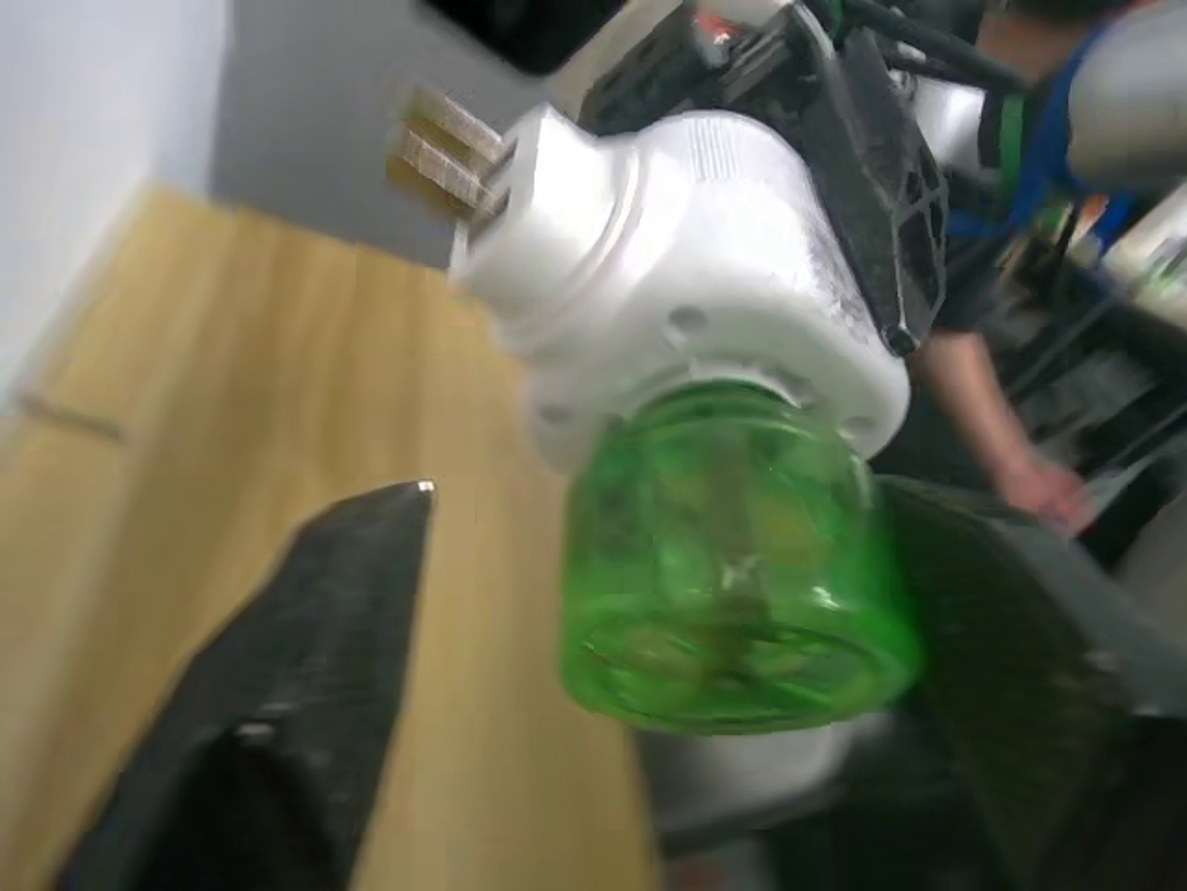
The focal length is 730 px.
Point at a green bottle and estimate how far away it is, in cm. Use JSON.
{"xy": [739, 567], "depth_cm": 8.1}
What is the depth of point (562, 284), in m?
0.094
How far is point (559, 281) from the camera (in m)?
0.094
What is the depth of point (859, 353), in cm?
10.0
